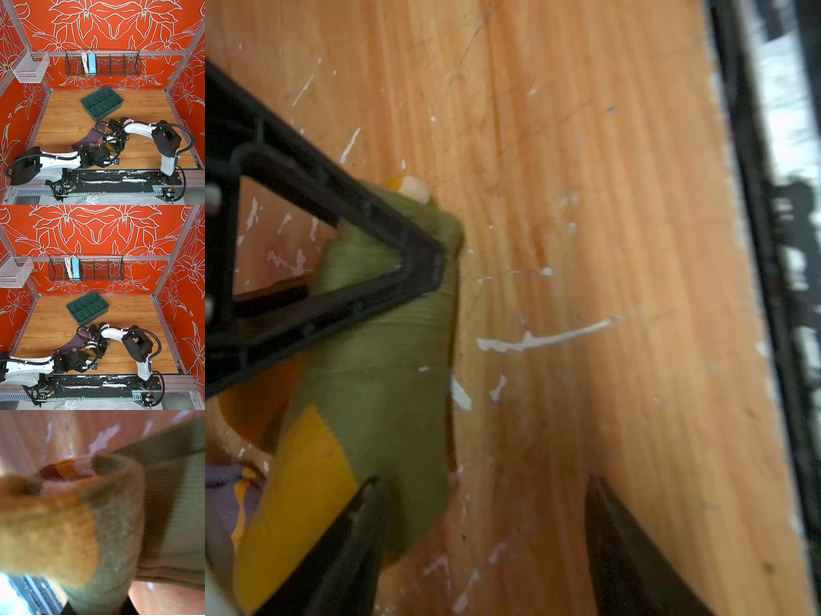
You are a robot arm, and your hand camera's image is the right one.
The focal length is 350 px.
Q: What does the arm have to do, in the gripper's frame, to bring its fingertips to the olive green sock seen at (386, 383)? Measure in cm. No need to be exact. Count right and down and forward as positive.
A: (-3, -2, +2)
